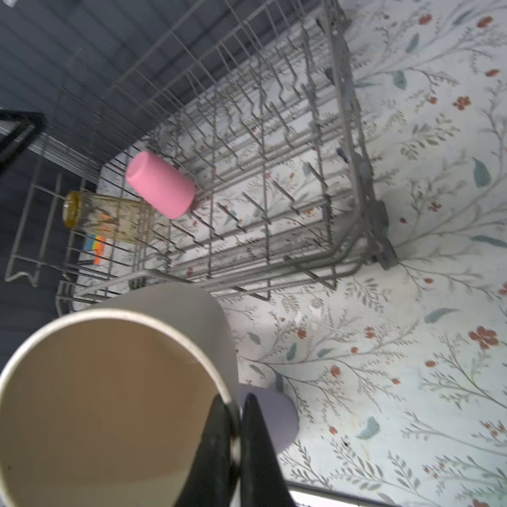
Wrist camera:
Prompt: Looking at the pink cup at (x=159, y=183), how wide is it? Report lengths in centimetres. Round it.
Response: The real width of the pink cup at (x=159, y=183) is roughly 7 cm.

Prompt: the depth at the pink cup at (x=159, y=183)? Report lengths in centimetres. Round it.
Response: The estimated depth of the pink cup at (x=159, y=183) from the camera is 48 cm.

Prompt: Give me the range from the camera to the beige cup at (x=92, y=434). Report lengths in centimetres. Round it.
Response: The camera sees the beige cup at (x=92, y=434) at a depth of 11 cm.

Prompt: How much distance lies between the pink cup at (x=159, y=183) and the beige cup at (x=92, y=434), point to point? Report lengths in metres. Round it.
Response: The beige cup at (x=92, y=434) lies at a distance from the pink cup at (x=159, y=183) of about 0.41 m.

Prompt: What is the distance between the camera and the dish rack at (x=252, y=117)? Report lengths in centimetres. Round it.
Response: Looking through the camera, the dish rack at (x=252, y=117) is about 56 cm away.

